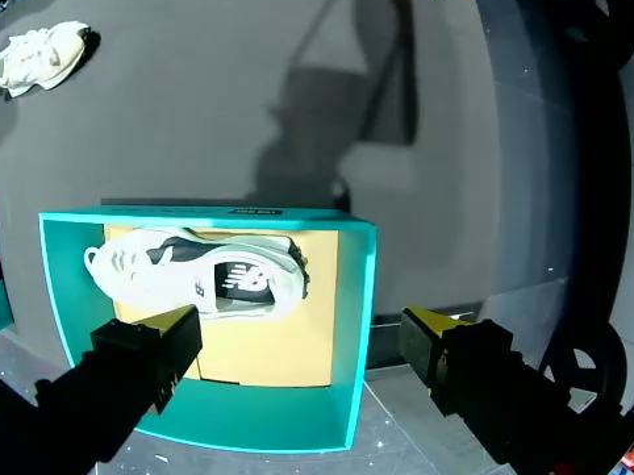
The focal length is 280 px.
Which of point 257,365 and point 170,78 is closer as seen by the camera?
point 170,78

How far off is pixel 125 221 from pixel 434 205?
39.5cm

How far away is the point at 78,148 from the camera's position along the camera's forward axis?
312 mm

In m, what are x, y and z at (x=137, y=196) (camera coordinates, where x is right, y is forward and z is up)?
(-0.259, 0.340, 0.053)

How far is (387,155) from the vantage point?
0.367 metres

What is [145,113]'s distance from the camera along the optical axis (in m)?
0.320

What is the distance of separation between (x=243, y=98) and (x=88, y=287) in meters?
0.354

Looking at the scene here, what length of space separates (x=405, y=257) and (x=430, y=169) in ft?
0.444

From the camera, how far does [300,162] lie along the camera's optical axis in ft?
1.171

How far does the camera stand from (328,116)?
350 mm

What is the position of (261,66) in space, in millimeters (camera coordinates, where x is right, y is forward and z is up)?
(-78, 327, 234)

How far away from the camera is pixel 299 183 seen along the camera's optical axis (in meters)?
0.362

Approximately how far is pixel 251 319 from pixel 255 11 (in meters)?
0.424

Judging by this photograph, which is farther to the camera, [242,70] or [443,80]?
[443,80]

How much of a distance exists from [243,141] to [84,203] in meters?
0.287

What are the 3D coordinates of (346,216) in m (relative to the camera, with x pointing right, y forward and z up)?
(0.031, 0.295, 0.022)

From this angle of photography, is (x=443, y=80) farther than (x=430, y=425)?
Yes

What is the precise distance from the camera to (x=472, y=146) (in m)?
0.380

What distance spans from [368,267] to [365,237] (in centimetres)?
2.9

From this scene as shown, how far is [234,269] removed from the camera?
0.322m

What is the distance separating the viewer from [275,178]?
1.172 ft
